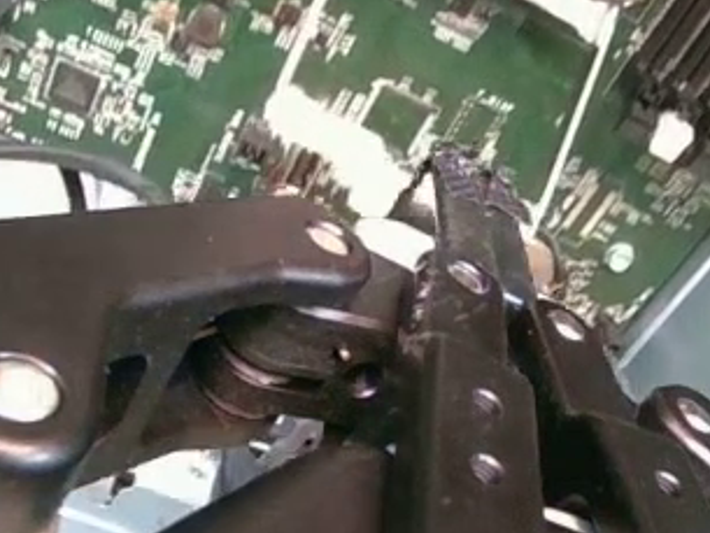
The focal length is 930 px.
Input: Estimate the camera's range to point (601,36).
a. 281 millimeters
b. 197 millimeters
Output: b.
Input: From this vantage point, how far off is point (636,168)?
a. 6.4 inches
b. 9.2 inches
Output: b.
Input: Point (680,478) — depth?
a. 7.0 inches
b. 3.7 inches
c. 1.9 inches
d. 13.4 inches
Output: b.
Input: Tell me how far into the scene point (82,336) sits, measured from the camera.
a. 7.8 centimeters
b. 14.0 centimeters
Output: a.
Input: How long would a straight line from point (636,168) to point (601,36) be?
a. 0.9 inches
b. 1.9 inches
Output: b.
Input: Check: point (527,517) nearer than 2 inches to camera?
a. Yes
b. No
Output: b.
